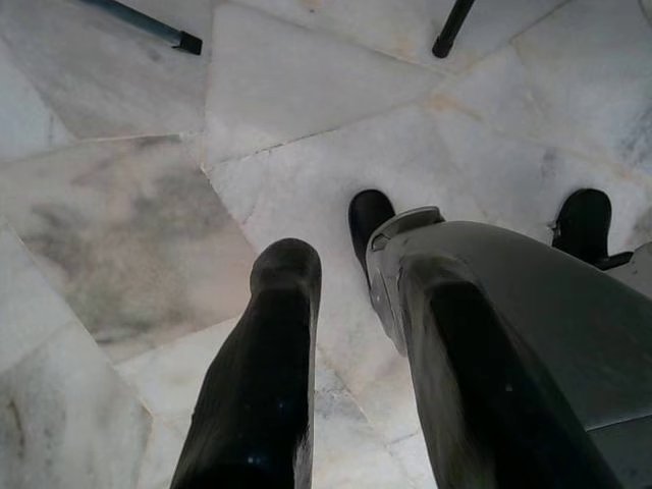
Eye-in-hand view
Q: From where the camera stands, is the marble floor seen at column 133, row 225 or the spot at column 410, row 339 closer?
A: the spot at column 410, row 339
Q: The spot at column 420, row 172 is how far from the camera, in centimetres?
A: 60 cm
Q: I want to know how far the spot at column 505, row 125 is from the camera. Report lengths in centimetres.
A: 59 cm
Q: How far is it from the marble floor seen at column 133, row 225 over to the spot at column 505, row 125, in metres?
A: 0.56 m
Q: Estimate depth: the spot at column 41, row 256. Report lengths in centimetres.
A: 64 cm
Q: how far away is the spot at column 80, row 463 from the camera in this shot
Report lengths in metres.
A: 0.71 m
